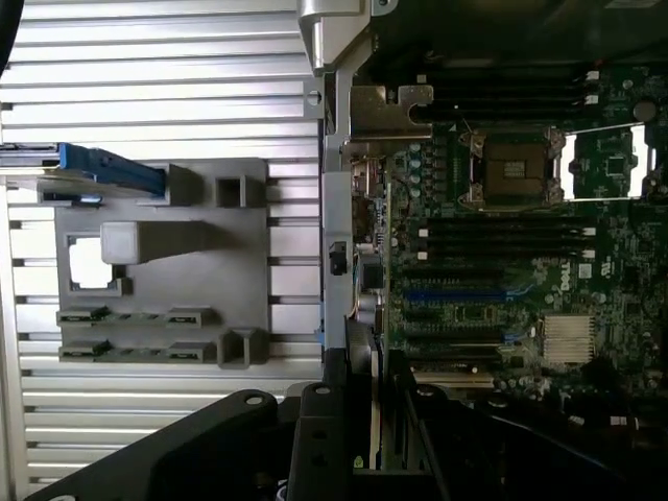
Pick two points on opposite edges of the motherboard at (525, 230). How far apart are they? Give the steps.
Actual span ≈ 28.4 cm
Endpoints: (525, 89), (525, 394)
Apparent span = 394 - 89 = 305 px
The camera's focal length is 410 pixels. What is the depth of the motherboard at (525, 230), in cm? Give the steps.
Depth = focal length * actual span / apparent span = 410 * 28.4 / 305 = 38.2 cm
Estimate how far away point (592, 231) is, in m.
0.36
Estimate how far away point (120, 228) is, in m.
0.27
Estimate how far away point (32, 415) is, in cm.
44.3
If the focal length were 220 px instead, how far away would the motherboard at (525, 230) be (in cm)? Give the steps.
Depth = focal length * actual span / apparent span = 220 * 28.4 / 305 = 20.5 cm
